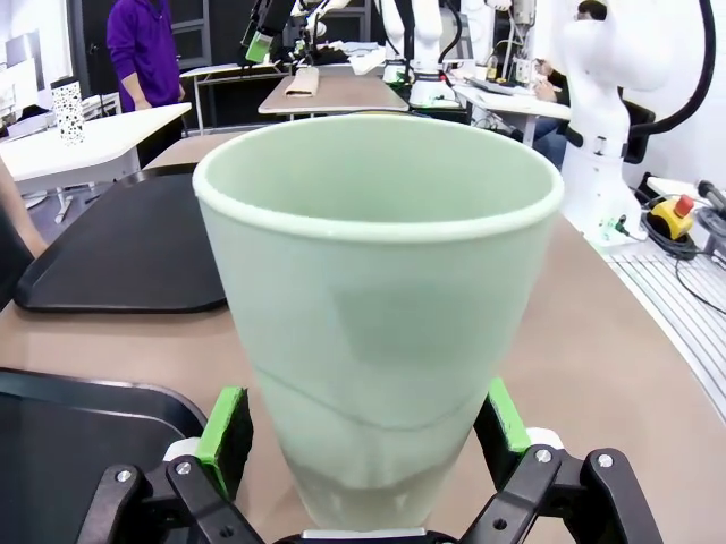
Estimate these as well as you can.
**Determine the additional camera distance of point (516,67) over point (7,322). A rough figure will do.**
The range offset of point (516,67) beyond point (7,322) is 3.52 metres.

**Determine the additional camera distance of point (32,169) over point (216,295). A rough figure will do.**
The range offset of point (32,169) beyond point (216,295) is 0.39 metres.

**Depth to point (99,105), please. A rough figure will do.**
Relative to the camera, point (99,105) sits at a depth of 2.83 metres.

